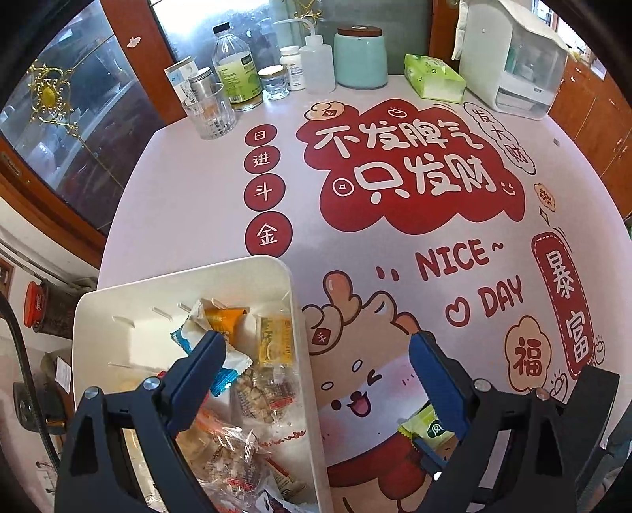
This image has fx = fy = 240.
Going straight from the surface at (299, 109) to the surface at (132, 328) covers 0.428m.
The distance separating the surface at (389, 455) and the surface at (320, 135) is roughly 0.401m.
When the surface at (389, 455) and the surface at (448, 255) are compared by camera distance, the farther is the surface at (448, 255).
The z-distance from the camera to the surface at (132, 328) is 0.230m.
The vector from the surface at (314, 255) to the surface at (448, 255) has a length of 0.142m.
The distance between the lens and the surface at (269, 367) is 0.179m.
